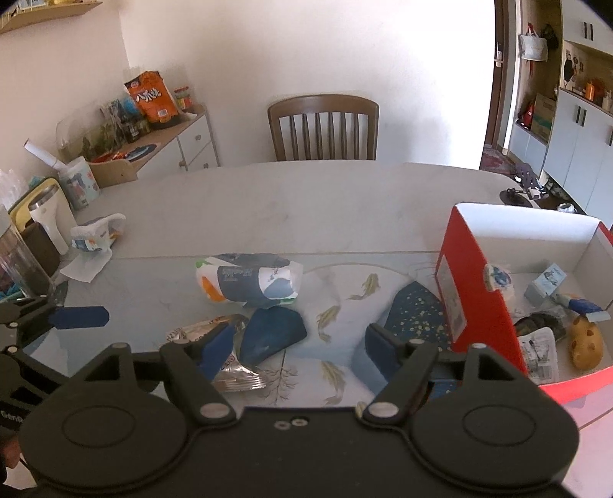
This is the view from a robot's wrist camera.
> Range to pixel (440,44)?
Approximately 800 millimetres
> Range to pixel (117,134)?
Approximately 839 millimetres
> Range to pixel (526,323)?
Approximately 237 millimetres
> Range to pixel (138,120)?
Approximately 912 millimetres
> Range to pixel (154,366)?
Approximately 77 millimetres
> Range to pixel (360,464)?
Approximately 41 millimetres
